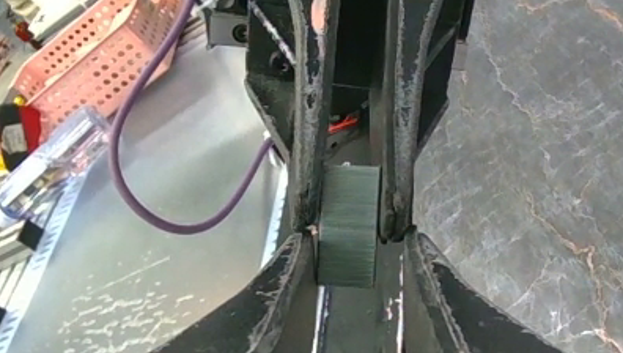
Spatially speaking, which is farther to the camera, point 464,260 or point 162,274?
point 162,274

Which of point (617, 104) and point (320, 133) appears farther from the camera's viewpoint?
point (617, 104)

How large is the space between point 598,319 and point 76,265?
0.547 meters

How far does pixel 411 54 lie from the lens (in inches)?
5.79

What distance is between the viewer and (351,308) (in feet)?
1.419

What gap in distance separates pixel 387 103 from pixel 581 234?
254 millimetres

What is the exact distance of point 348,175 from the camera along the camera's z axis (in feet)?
0.467

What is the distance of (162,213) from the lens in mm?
668

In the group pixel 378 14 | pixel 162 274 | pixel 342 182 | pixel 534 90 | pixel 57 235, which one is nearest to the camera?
pixel 342 182

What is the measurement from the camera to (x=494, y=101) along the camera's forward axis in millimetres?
469

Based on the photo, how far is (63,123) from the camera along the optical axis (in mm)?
852

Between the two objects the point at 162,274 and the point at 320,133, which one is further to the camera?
the point at 162,274

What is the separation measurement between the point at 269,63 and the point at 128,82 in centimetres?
72.6

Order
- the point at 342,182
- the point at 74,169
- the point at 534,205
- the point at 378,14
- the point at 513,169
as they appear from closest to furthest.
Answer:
the point at 342,182, the point at 378,14, the point at 534,205, the point at 513,169, the point at 74,169

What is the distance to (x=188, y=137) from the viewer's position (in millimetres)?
740

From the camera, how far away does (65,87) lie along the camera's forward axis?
877 mm

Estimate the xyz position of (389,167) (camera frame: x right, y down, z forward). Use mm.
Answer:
(17, -2, 142)

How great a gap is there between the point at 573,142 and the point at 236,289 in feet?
0.876

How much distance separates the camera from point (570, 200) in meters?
0.376

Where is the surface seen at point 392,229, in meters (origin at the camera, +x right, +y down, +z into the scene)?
(0.017, 0.011, 0.141)

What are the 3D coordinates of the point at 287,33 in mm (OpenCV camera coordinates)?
(-6, -38, 181)

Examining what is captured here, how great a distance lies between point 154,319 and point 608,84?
1.272 ft

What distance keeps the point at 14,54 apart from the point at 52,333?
4.404 metres
